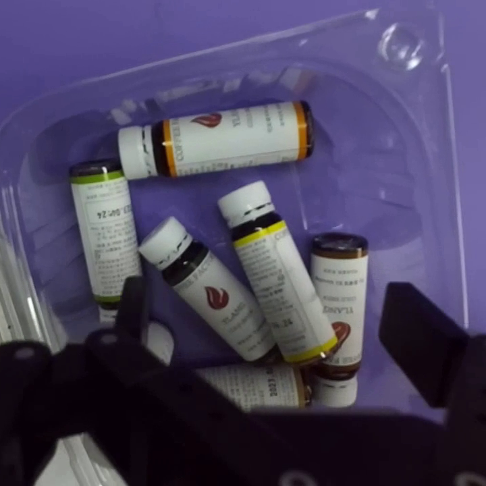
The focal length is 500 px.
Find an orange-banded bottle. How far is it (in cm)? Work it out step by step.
Pixel: (237, 138)
Endpoints: (119, 157), (312, 127)
Apparent span = √((312 - 119)² + (157 - 127)²) = 195 px
Physical span ≈ 7.7 cm
Depth = focal length · physical span / apparent span = 500 · 7.7 / 195 = 19.7 cm
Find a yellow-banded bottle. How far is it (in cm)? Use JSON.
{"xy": [285, 290], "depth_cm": 20.9}
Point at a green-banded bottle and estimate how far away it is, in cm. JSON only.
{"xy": [106, 229], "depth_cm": 21.0}
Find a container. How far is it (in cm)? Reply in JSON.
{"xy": [449, 173], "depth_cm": 22.1}
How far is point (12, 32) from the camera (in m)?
0.211
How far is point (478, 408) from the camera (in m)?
0.089
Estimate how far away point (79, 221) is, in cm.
21.4
